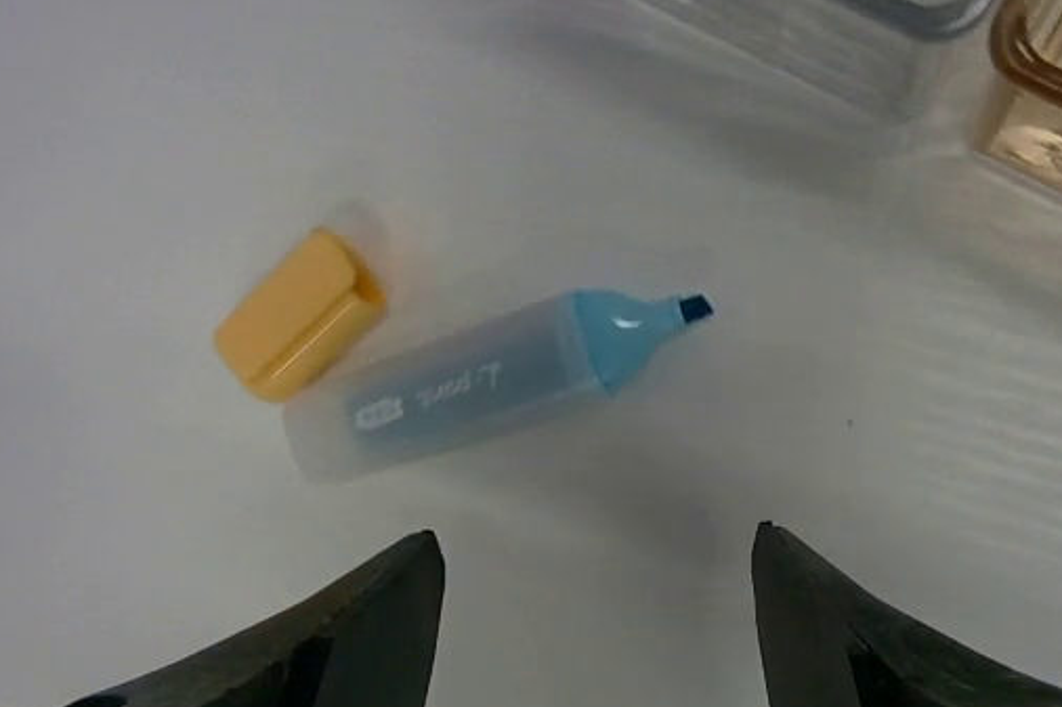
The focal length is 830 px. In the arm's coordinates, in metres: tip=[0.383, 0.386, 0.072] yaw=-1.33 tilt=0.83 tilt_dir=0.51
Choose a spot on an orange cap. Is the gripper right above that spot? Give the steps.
Orange cap: pixel (320, 298)
Going straight down, the gripper lands at: (651, 514)
Error right in the picture ≈ -0.070 m
Error up in the picture ≈ 0.049 m
Picture right, in the arm's axes = (cos(yaw), sin(yaw)) = (cos(-1.33), sin(-1.33)) = (0.238, -0.971)
Picture up, in the arm's axes = (-sin(yaw), cos(yaw)) = (0.971, 0.238)
Move = error right * picture right + error up * picture up = -0.070 * (0.238, -0.971) + 0.049 * (0.971, 0.238) = (0.031, 0.080) m
Target = tip + move = (0.383, 0.386) + (0.031, 0.080) = (0.414, 0.466) m
Length of the move = sqrt(0.031^2 + 0.080^2) = 0.086 m
Lined up (within 0.02 m)? 0.086 >= 0.02, so no
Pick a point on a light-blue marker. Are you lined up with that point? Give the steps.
Light-blue marker: pixel (502, 374)
Going straight down, the gripper lands at: (651, 514)
Error right in the picture ≈ -0.029 m
Error up in the picture ≈ 0.032 m
Picture right, in the arm's axes = (cos(yaw), sin(yaw)) = (cos(-1.33), sin(-1.33)) = (0.238, -0.971)
Picture up, in the arm's axes = (-sin(yaw), cos(yaw)) = (0.971, 0.238)
Move = error right * picture right + error up * picture up = -0.029 * (0.238, -0.971) + 0.032 * (0.971, 0.238) = (0.024, 0.036) m
Target = tip + move = (0.383, 0.386) + (0.024, 0.036) = (0.407, 0.422) m
Length of the move = sqrt(0.024^2 + 0.036^2) = 0.043 m
Lined up (within 0.02 m)? 0.043 >= 0.02, so no
